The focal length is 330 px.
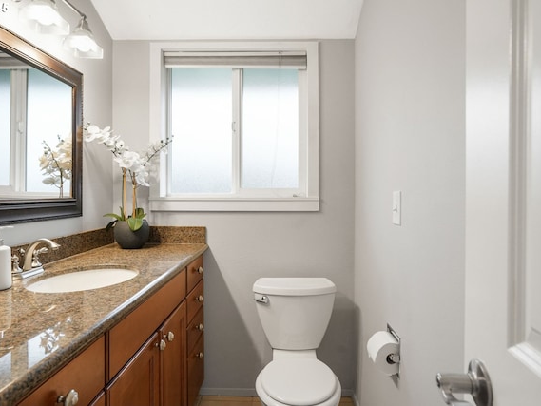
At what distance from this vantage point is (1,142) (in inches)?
48.8

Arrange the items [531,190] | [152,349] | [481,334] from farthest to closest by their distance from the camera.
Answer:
[152,349], [481,334], [531,190]

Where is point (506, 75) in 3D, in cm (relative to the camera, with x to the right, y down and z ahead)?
(31, -17, 43)

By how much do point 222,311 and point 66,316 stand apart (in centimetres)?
130

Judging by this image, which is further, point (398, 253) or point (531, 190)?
point (398, 253)

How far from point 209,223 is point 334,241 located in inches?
31.0

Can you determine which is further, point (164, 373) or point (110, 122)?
point (110, 122)

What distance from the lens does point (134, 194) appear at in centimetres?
192

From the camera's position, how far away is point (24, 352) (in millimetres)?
645

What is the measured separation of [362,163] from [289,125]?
1.89ft

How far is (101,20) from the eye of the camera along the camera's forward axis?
191 centimetres

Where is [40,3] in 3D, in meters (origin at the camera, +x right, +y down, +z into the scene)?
(-0.89, -0.78, 1.27)

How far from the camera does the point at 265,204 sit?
2031 mm

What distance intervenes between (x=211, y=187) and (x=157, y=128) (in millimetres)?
497

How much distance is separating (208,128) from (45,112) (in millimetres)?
928

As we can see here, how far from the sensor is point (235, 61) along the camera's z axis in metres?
2.06

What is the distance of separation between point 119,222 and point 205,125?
2.71 feet

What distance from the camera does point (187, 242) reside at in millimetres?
2040

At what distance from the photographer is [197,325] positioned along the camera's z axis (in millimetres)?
1849

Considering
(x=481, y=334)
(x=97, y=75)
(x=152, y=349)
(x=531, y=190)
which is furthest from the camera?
(x=97, y=75)

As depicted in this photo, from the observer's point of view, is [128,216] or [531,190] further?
[128,216]

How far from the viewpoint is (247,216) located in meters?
2.05

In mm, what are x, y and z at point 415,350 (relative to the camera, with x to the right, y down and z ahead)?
(474, 480, 1063)
